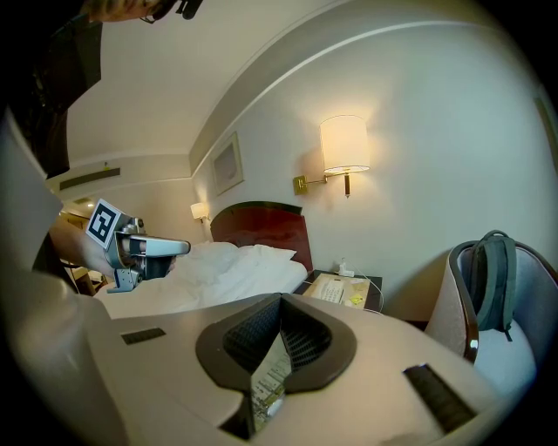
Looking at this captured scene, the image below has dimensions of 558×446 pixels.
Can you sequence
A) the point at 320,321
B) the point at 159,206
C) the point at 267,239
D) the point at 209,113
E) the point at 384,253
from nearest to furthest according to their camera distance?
the point at 320,321, the point at 384,253, the point at 267,239, the point at 209,113, the point at 159,206

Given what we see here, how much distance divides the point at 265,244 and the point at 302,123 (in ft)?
3.732

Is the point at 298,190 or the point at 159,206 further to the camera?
the point at 159,206

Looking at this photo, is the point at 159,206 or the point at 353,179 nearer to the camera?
the point at 353,179

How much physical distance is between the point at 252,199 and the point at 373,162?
1.119m

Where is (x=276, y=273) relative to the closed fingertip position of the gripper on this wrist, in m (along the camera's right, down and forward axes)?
(-0.015, 0.279, 0.789)

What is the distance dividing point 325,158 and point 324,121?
0.638 ft

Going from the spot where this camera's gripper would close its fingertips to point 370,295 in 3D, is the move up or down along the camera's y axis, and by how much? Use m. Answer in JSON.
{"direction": "down", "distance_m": 0.327}

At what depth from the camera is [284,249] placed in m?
1.141

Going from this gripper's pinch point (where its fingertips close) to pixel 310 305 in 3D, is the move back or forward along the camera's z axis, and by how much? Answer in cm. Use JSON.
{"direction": "back", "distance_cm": 2.1}

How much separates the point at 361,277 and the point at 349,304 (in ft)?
0.928

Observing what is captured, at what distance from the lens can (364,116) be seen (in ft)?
1.842

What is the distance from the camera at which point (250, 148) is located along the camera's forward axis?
1.203m

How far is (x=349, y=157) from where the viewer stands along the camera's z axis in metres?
0.519

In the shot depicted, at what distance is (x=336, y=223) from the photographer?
0.857 m

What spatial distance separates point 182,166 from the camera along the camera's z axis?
2.492 meters

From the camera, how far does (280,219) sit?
3.786 ft

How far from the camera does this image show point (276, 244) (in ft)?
4.091

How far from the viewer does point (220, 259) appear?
47.96 inches

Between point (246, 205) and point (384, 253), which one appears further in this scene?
point (246, 205)

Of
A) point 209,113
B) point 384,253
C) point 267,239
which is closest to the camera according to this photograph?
point 384,253

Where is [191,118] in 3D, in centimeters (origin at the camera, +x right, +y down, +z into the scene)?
(-149.9, -184.7, 159.4)

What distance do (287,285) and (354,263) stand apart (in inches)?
19.33

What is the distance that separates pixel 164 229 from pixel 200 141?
1.885 metres

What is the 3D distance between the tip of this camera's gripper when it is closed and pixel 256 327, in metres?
0.036

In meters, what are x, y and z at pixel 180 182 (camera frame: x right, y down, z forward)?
(-2.228, -1.001, 2.472)

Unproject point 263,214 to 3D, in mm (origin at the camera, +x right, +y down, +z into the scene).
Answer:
(-158, -119, 1277)
